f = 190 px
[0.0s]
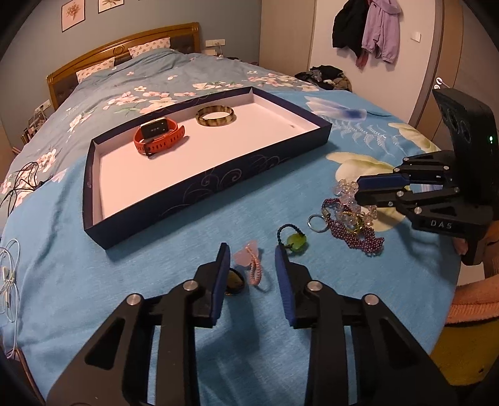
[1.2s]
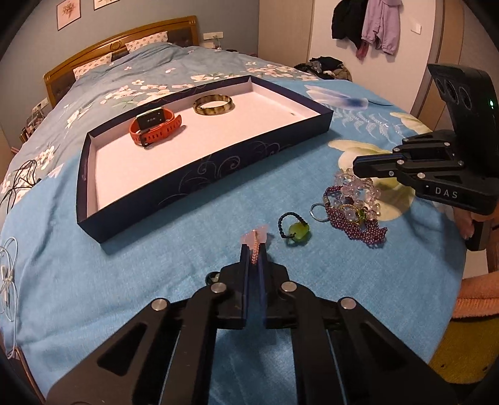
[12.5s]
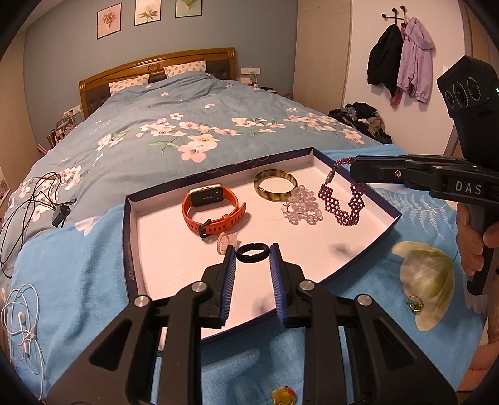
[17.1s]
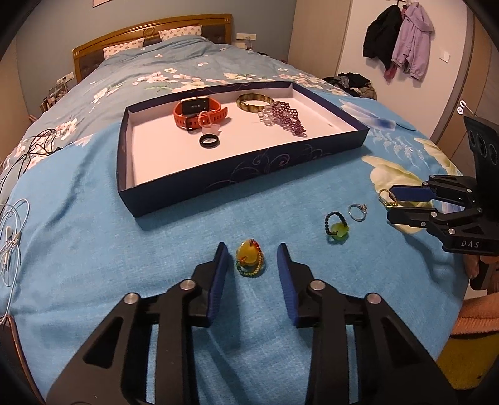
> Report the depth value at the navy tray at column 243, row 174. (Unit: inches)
Around 6.6 in.
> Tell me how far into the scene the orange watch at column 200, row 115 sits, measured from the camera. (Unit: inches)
Around 8.2 in.
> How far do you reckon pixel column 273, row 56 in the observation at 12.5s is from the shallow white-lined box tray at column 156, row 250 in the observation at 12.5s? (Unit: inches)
Around 101.9 in.
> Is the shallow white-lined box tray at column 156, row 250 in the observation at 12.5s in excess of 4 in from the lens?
Yes.
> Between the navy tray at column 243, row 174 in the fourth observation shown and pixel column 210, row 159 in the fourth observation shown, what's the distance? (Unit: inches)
Around 1.8 in.
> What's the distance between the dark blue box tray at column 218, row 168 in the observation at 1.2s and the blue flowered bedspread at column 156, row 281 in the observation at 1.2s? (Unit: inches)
Around 4.1 in.
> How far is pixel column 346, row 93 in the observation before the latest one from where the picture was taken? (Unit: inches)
Around 62.4 in.
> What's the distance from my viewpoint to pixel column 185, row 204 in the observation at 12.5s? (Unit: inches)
Around 8.4 in.
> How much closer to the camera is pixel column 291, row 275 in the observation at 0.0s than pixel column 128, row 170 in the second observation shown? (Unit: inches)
3.7 in.
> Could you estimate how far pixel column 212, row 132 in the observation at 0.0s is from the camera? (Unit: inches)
Around 10.0 in.
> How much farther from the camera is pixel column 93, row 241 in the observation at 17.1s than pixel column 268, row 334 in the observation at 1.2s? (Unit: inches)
0.9 in.
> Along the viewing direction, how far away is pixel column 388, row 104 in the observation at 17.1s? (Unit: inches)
Around 47.1 in.
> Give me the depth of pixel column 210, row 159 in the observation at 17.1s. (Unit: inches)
Around 7.4 in.
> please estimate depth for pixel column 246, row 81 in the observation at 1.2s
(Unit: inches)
Around 12.0 in.
